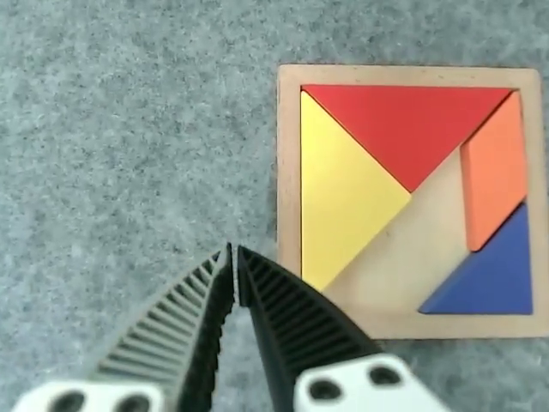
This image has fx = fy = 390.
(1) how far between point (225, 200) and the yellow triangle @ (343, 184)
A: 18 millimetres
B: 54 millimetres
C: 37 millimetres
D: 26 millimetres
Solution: B
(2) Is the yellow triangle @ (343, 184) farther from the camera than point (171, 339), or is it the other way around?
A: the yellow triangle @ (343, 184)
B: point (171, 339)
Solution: A
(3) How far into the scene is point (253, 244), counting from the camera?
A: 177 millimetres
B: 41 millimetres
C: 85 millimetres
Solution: A
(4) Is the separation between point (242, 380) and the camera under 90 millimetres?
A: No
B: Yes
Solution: A
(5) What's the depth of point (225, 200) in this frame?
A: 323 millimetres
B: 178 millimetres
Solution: B
